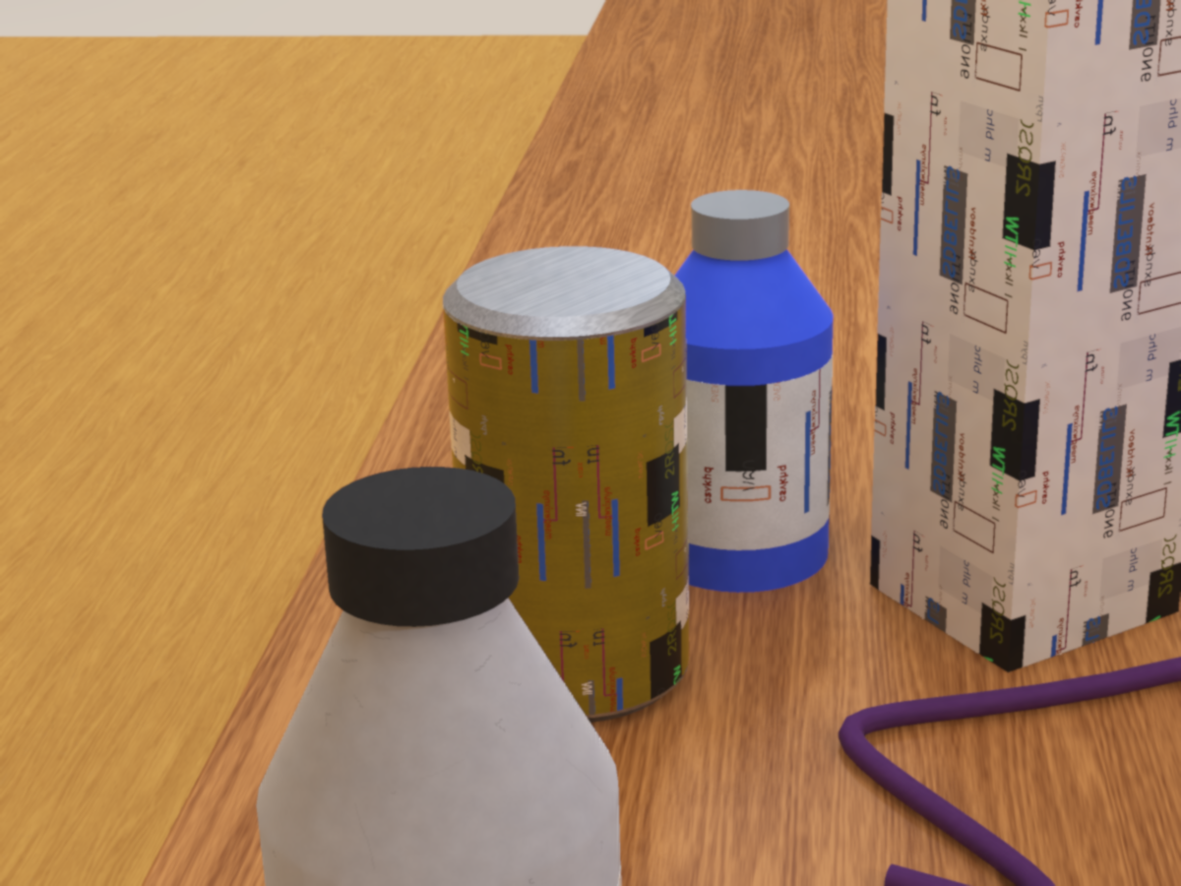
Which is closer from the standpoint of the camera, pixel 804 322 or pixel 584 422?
pixel 584 422

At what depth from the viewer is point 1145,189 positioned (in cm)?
55.3

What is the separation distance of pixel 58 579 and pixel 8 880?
599 millimetres

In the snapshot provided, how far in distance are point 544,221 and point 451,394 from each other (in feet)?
1.515

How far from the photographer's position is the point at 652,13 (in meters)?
1.451

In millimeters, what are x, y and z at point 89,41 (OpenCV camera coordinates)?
(-1246, -997, 5052)

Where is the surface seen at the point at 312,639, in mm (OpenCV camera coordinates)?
(-85, 60, 623)

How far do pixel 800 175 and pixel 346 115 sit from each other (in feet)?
10.989

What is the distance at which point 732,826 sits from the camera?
525 mm

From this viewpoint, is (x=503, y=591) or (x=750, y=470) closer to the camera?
(x=503, y=591)

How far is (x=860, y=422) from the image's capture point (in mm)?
764

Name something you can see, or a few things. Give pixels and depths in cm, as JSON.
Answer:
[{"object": "bottle", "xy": [754, 399], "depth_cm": 61.6}]

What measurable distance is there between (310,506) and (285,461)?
0.150 metres

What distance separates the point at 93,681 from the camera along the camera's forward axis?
2.151 m

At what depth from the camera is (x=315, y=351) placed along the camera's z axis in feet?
9.936

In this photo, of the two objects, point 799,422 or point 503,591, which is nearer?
point 503,591

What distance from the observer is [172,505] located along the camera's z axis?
2.548m

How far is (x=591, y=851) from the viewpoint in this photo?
12.69 inches
